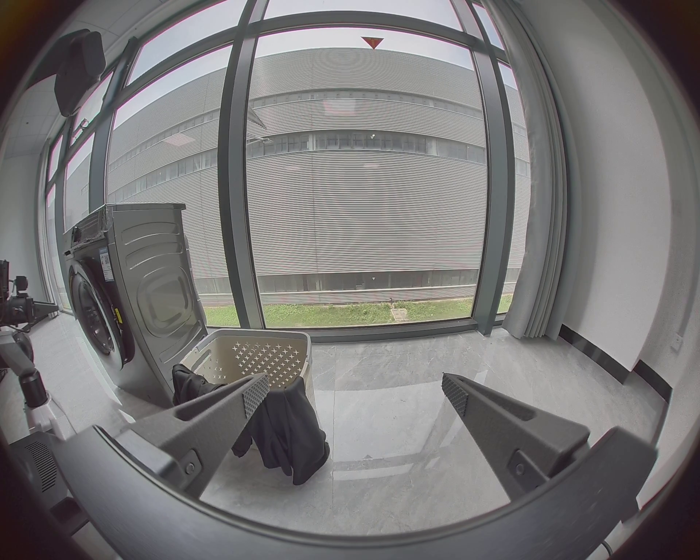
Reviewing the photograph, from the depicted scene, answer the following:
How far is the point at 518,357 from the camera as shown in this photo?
0.814 m

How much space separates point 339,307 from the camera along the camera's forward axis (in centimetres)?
111.8

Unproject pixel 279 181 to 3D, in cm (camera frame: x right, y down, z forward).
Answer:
(-36.8, -51.1, 88.2)

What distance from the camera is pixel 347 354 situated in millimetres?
1000

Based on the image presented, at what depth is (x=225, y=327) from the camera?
1113 millimetres

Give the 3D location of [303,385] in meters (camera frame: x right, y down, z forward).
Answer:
(-0.107, 0.241, 0.391)

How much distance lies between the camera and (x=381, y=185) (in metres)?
0.919

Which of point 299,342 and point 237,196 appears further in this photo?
point 237,196

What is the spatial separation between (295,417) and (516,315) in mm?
1312

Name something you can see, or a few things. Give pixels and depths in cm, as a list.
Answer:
- garment (281, 430): 35.1 cm
- basket (250, 353): 61.0 cm

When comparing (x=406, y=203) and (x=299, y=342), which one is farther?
(x=406, y=203)

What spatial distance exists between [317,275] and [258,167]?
67.4 centimetres

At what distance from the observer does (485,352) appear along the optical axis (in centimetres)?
90.8

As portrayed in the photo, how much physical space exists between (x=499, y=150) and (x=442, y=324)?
3.715 ft

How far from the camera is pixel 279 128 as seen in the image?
0.784 m

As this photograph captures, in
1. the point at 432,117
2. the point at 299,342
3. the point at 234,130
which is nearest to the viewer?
the point at 299,342

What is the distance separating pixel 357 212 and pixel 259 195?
0.530 meters

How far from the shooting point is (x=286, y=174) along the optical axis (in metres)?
0.873
